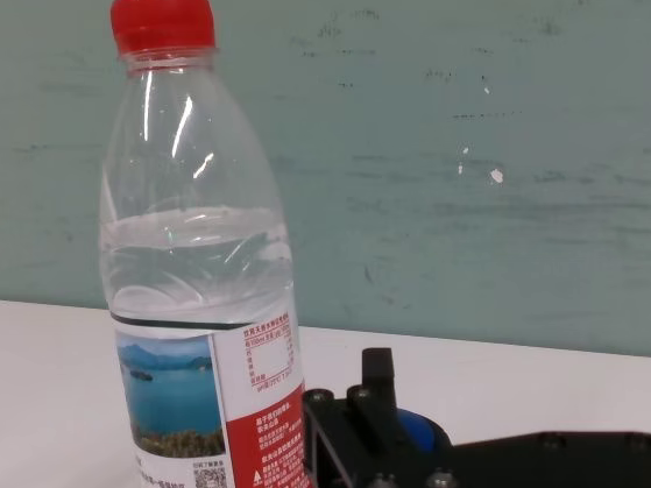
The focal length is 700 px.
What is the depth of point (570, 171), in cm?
46.4
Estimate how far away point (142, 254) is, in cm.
21.9
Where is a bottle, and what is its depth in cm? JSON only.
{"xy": [199, 299], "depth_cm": 21.9}
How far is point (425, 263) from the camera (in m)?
0.53
